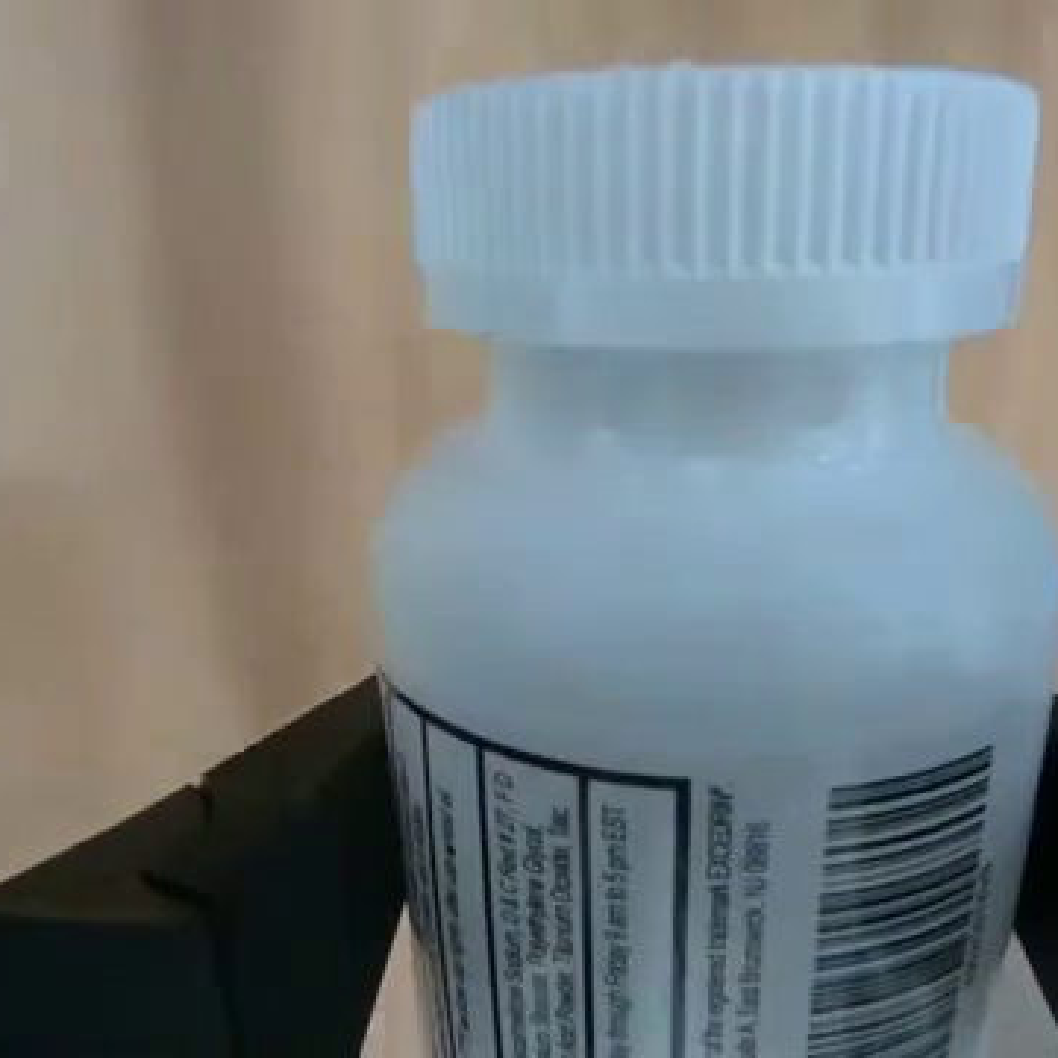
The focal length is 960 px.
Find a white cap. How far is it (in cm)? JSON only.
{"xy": [683, 207], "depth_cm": 6.3}
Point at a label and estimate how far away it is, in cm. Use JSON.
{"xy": [668, 915], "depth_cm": 7.2}
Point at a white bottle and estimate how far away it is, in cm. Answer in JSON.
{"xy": [721, 577], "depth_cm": 6.7}
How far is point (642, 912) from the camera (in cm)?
7.2
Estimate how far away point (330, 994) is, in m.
0.08
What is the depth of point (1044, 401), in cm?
21.7
